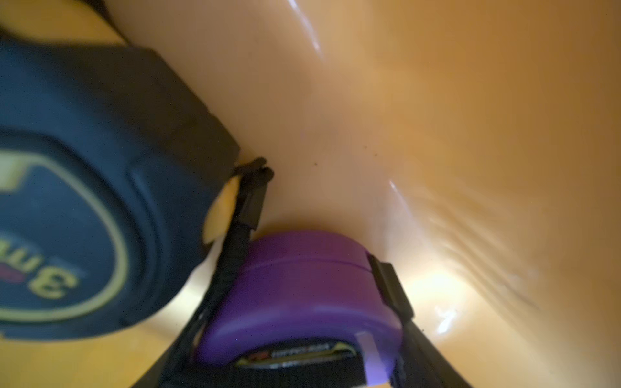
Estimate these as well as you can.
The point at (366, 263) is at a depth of 0.079 m.
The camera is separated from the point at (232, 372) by 0.060 m.
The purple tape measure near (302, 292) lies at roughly 0.065 m from the camera.
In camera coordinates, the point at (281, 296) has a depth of 0.064 m.
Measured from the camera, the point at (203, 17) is 0.051 m away.
